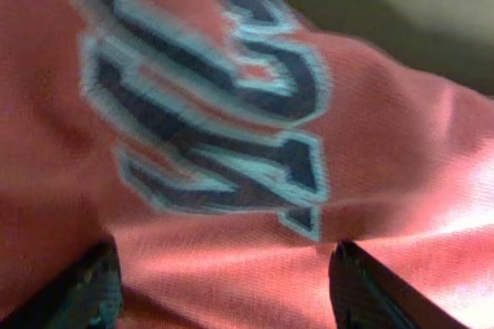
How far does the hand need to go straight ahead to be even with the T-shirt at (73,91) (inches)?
0.3 in.
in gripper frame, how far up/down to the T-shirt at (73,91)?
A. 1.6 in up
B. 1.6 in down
A.
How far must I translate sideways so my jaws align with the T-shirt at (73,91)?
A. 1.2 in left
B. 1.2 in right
A.
